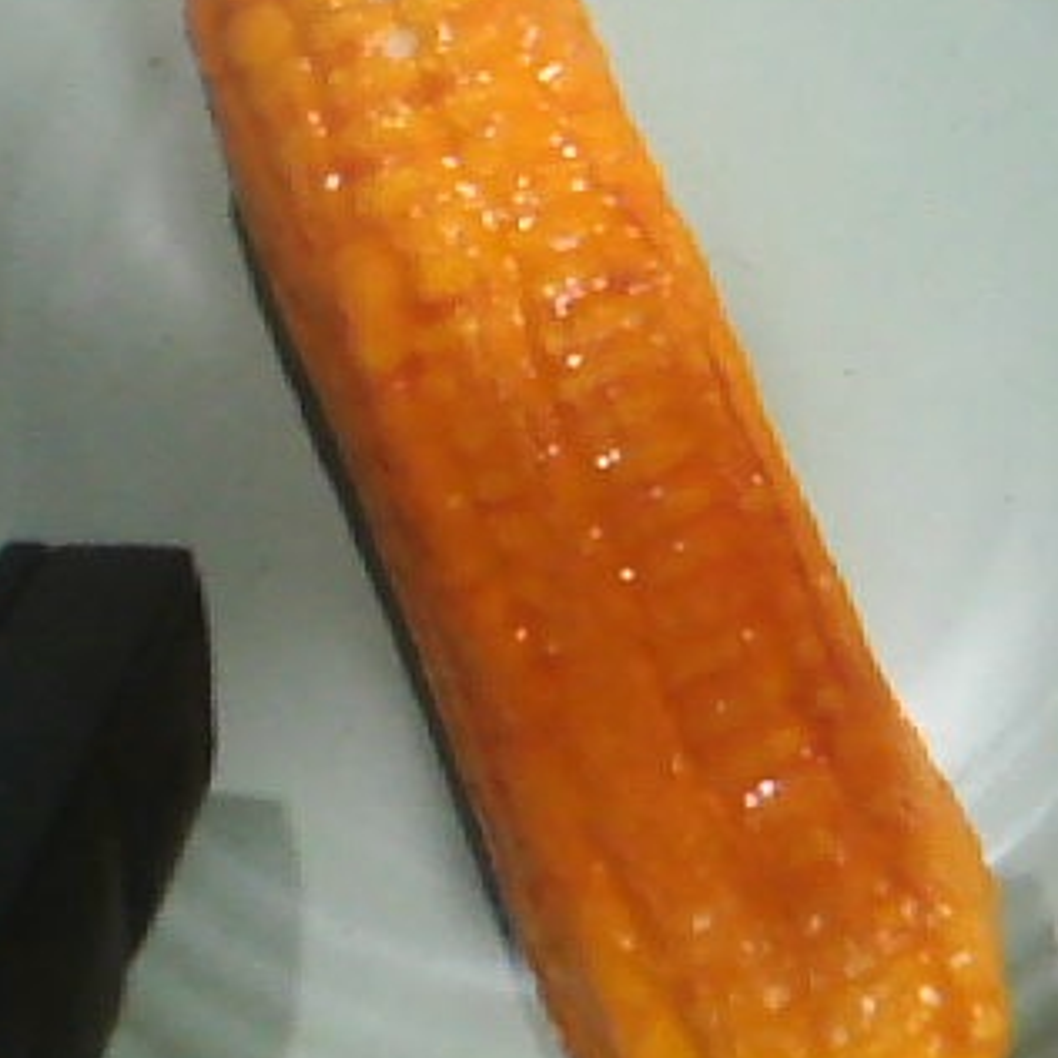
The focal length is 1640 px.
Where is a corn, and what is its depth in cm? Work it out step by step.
Position in the image: (748, 888)
Edges: (382, 554), (751, 387)
Size in the image = √((751 - 382)² + (554 - 387)²) = 405 px
Real size ≈ 3.5 cm
Distance from the camera = focal length · real size / size in the image = 1640 · 3.5 / 405 = 14.2 cm
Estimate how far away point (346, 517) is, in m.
0.17
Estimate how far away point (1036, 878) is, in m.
0.18
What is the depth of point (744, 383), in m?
0.15
